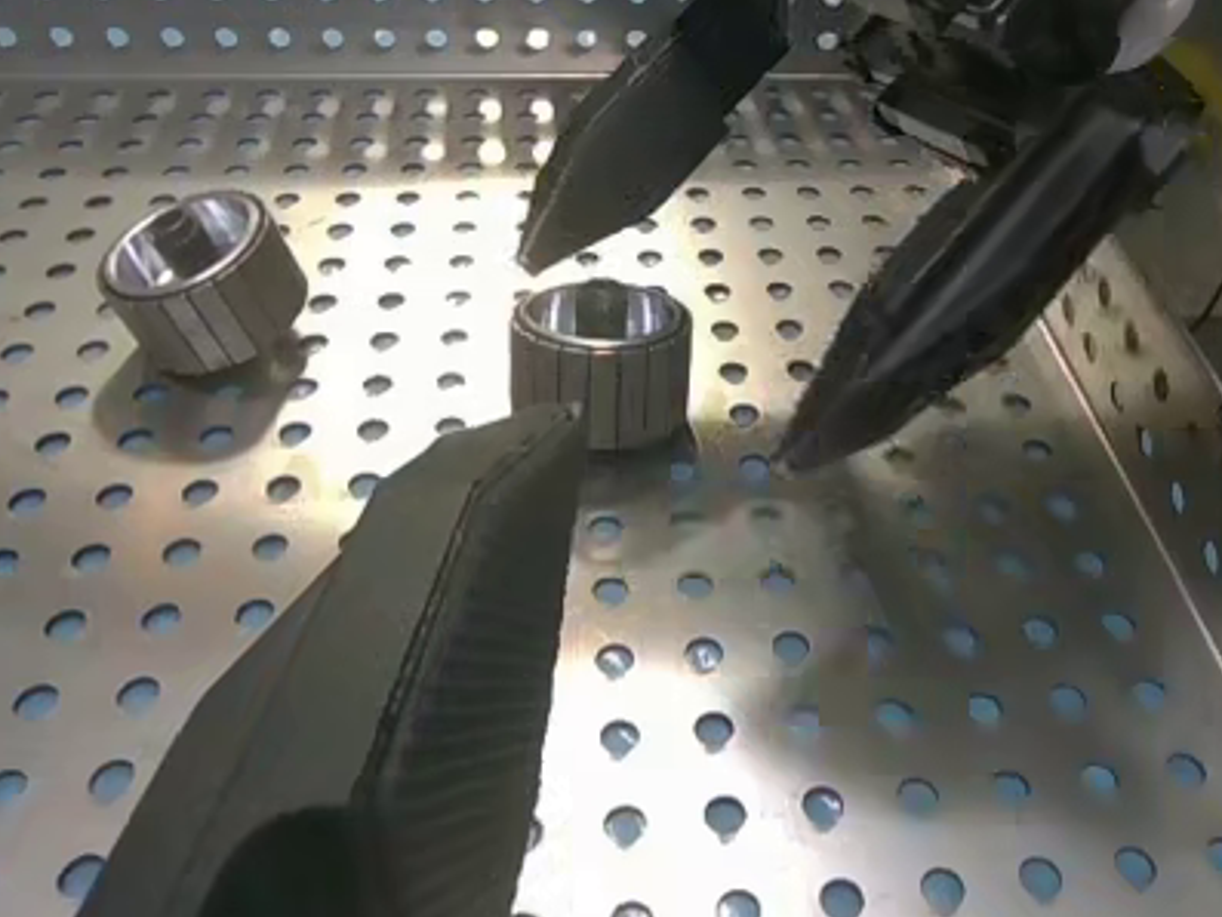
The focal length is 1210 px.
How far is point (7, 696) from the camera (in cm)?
18.2
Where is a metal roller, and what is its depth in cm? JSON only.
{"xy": [601, 346], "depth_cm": 22.1}
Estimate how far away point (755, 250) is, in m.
0.296
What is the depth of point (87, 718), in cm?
18.1
